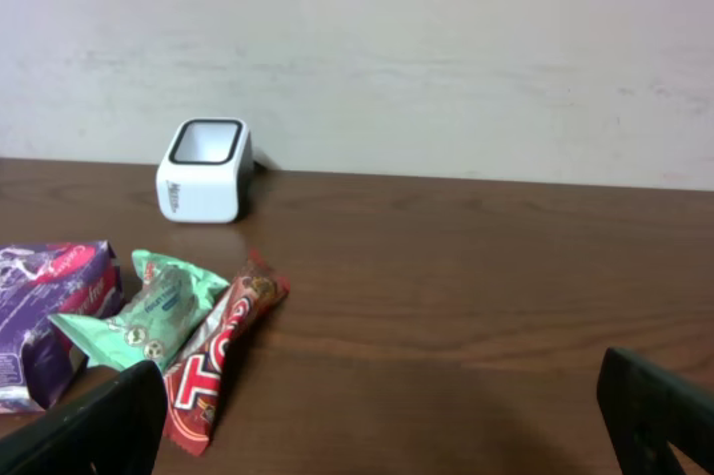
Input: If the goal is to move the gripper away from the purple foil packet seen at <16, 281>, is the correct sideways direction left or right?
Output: right
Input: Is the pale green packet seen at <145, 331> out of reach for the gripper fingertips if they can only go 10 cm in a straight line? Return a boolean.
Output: true
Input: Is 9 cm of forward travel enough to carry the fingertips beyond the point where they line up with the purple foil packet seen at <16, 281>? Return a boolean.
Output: false
